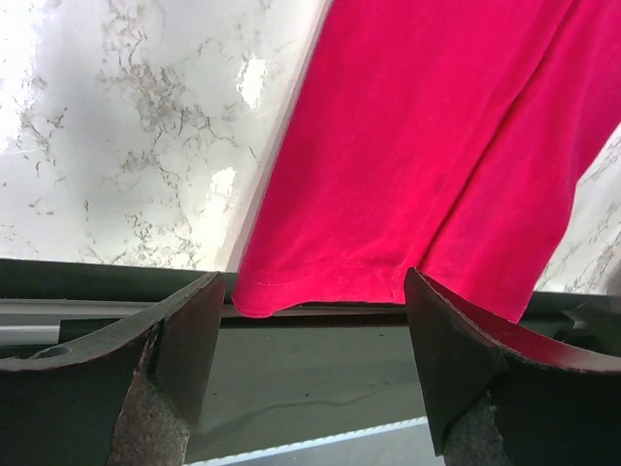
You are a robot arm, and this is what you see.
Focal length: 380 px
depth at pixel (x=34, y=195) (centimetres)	14.2
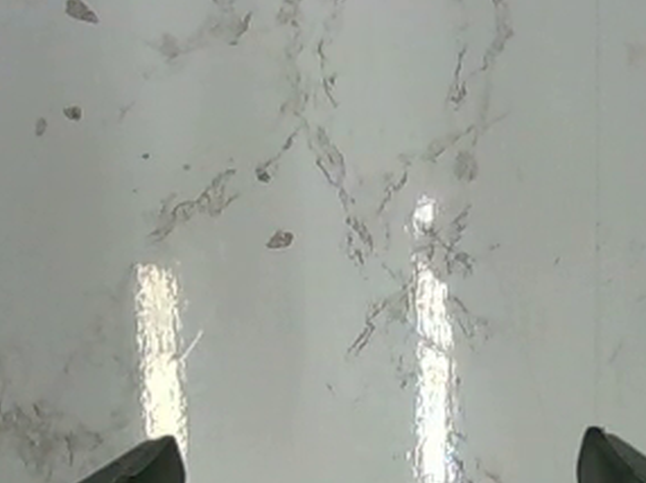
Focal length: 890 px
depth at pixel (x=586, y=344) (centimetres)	41.8
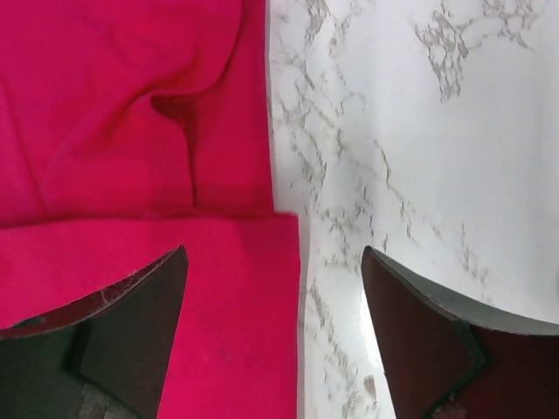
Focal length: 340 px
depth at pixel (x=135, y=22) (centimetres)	21.8
